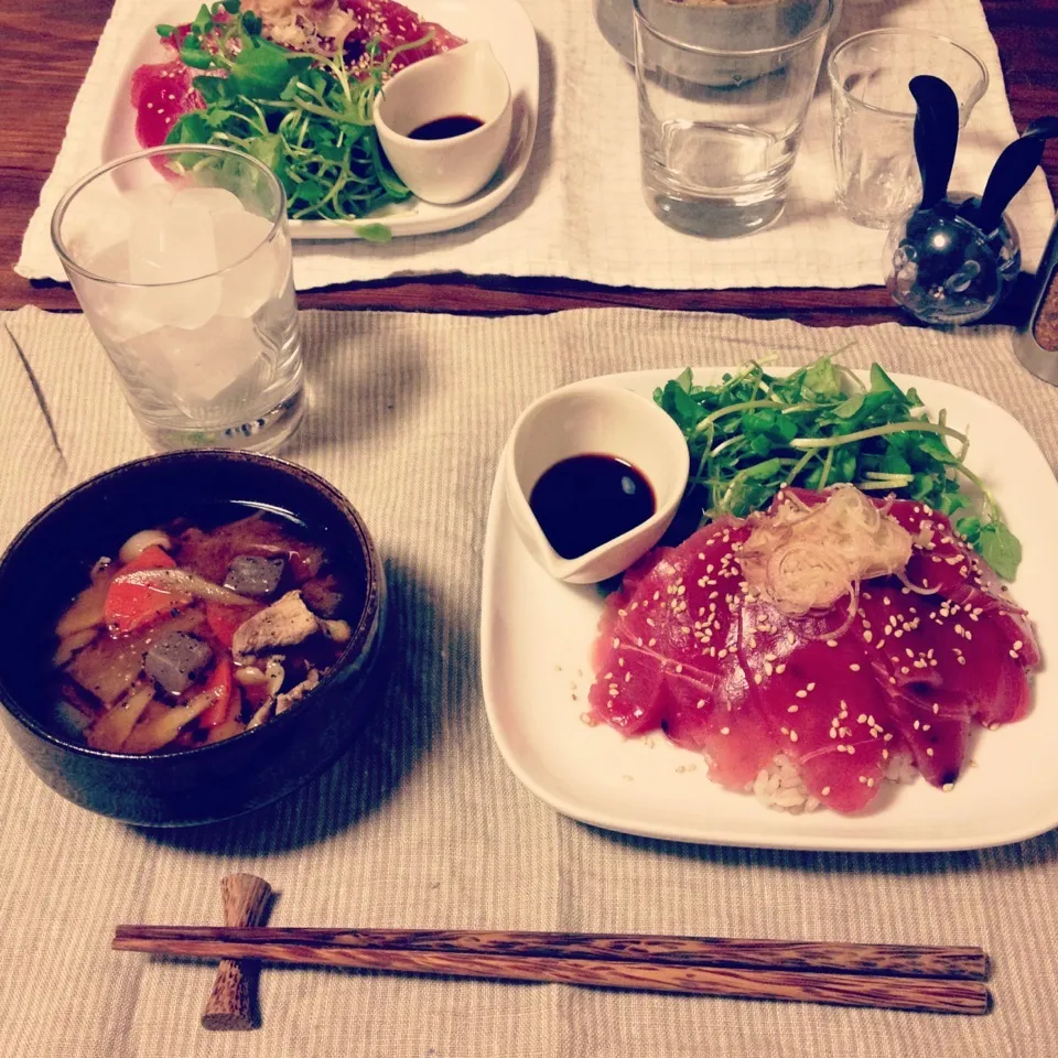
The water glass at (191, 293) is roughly 6.5 cm across.
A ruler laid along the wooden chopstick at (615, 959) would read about 22.2 cm.
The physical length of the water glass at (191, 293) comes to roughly 9.8 cm.
